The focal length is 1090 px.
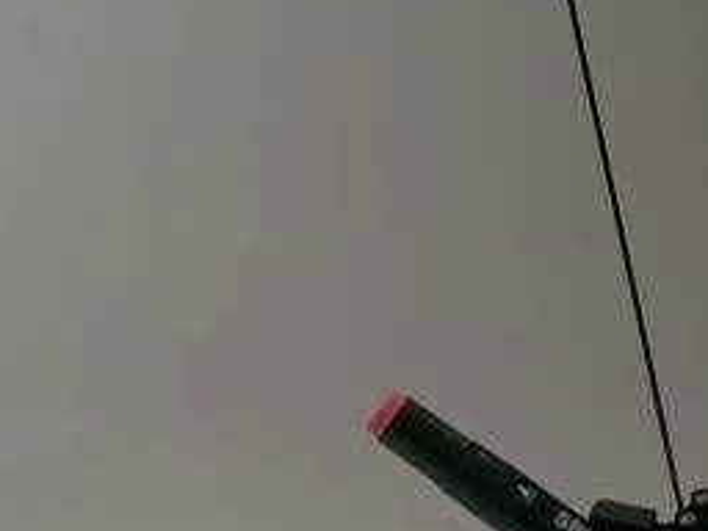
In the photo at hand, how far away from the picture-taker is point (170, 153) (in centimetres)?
47.7

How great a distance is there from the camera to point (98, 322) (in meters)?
0.472

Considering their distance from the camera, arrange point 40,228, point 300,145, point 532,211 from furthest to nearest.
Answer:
point 532,211 → point 300,145 → point 40,228

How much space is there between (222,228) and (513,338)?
167 mm

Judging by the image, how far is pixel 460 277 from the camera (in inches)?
21.50

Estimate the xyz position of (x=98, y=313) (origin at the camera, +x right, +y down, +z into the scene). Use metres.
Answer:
(-0.108, 0.021, 0.471)

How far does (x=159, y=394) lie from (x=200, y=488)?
49 mm

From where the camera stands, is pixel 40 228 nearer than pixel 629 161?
Yes

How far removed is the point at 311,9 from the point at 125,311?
156mm

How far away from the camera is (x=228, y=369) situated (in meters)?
0.499

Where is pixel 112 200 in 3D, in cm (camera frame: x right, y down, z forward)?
(-10.0, -2.6, 46.9)

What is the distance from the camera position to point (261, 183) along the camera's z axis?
496mm

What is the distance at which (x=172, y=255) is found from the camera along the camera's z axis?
48.3 centimetres

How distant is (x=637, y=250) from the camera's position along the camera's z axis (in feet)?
1.944

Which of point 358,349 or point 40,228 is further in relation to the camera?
point 358,349

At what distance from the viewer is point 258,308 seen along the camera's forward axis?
502mm

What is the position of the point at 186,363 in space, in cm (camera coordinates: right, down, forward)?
(-7.4, 4.4, 49.0)

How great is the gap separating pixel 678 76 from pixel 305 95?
0.719ft

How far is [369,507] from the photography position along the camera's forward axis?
53.8 cm

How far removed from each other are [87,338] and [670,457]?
34.3cm

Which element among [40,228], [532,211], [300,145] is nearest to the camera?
[40,228]

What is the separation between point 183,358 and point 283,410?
0.055 meters
